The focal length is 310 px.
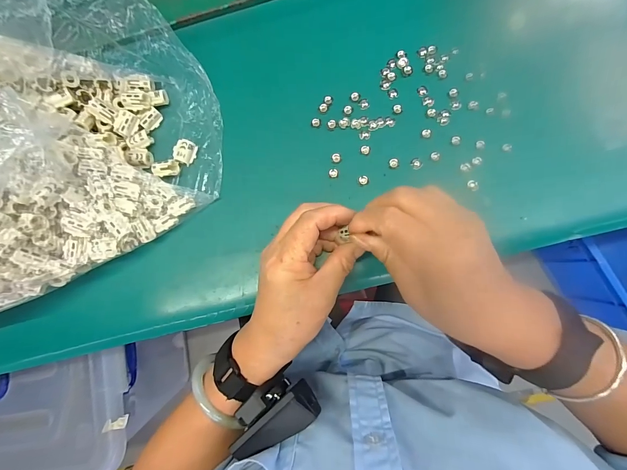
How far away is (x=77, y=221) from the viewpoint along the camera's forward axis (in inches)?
10.32

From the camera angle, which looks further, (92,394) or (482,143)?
(92,394)

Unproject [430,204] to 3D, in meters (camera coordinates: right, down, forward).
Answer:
(0.071, -0.019, 0.189)

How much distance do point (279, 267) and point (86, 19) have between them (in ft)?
0.825

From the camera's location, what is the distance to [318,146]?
296 mm

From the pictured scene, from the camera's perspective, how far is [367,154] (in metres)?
0.290

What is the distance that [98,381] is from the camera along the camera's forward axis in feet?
2.109

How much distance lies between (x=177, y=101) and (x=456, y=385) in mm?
365

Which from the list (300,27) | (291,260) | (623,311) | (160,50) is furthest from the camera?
(623,311)

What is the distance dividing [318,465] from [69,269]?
0.825 ft

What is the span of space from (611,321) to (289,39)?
0.993m

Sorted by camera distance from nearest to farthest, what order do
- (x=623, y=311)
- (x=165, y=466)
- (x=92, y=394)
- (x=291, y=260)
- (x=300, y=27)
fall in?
(x=291, y=260) < (x=165, y=466) < (x=300, y=27) < (x=92, y=394) < (x=623, y=311)

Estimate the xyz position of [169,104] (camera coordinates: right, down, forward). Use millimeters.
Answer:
(-146, -132, 314)

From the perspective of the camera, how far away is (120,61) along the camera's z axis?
0.910 ft

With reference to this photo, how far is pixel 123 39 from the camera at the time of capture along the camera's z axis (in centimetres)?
26.4

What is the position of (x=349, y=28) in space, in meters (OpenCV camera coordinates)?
(0.036, -0.206, 0.310)

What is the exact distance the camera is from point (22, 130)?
20.0 centimetres

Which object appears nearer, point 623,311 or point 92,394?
point 92,394

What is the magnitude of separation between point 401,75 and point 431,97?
35 millimetres

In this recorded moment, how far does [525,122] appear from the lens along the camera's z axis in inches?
11.01

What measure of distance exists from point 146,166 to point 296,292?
0.204 m

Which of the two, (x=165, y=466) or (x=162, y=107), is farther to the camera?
(x=162, y=107)

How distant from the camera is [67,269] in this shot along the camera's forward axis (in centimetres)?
26.3
